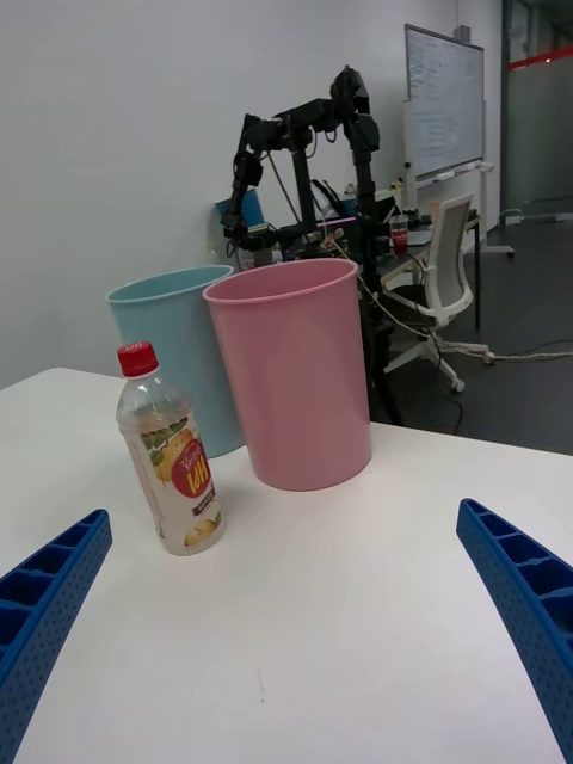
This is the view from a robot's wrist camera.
Q1. How about the red cap @ (137, 359), does it exceed 7 centimeters across?
A1. no

Q2. Width of the label @ (176, 475) please. Tell me briefly.
A2. The true width of the label @ (176, 475) is 6.2 centimeters.

Q3. What would you say the width of the bottle @ (164, 442) is? Tell me briefly.
A3. The bottle @ (164, 442) is approximately 6.2 centimeters in width.

Q4. The length of the bottle @ (164, 442) is what? Tell me briefly.
A4. Measured end to end, the bottle @ (164, 442) is approximately 20.9 centimeters.

Q5. Please compute the straight-line distance between the label @ (176, 475) and the bottle @ (164, 442). Tell me briefly.
A5. distance from the label @ (176, 475) to the bottle @ (164, 442) is roughly 3.6 centimeters

